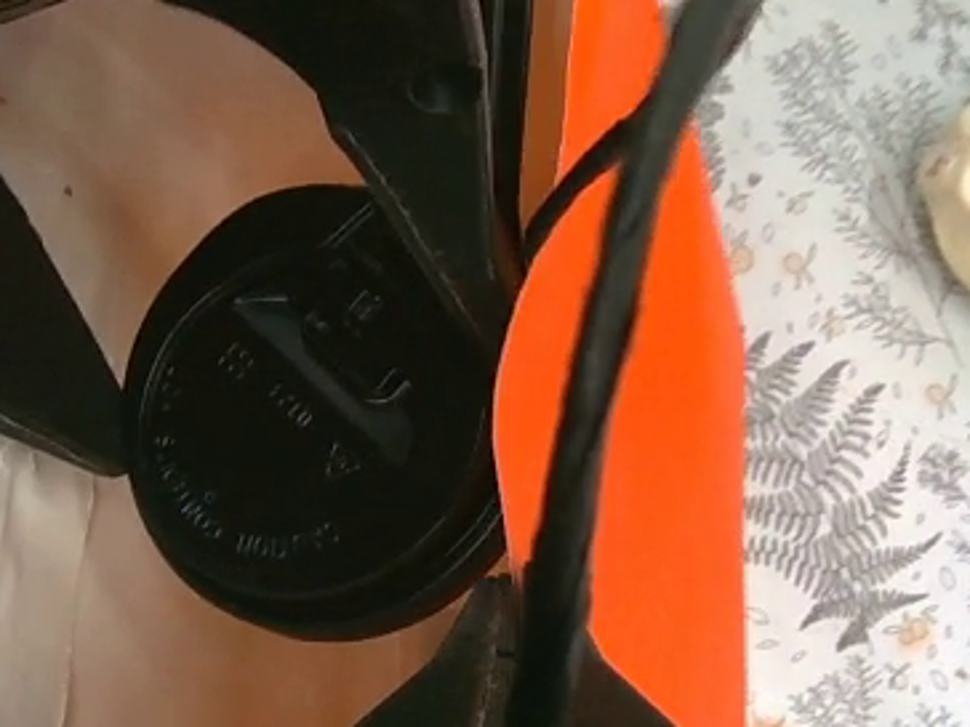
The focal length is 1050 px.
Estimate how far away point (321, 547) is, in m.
0.18
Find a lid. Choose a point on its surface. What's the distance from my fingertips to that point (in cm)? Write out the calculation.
Where the fingertips would meet: at (521, 596), depth ≈ 14.9 cm
Lid: at (318, 454), depth ≈ 18.9 cm
Forward = object depth - fingertip depth = 18.9 - 14.9 = 4.0 cm
Right of the fingertips ≈ -3.7 cm
Down from the fingertips ≈ -2.1 cm
Distance = sqrt(forward^2 + right^2 + down^2) = sqrt(4.0^2 + (-3.7)^2 + (-2.1)^2) = 5.8 cm
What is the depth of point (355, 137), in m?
0.13
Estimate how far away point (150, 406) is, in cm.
19.9
